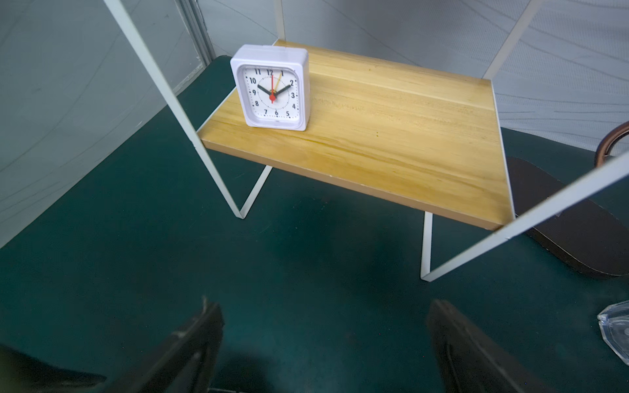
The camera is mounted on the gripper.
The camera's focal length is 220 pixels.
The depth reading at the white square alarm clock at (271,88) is 19.2 centimetres.
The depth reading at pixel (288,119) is 21.1 centimetres.
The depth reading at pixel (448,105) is 24.0 centimetres.
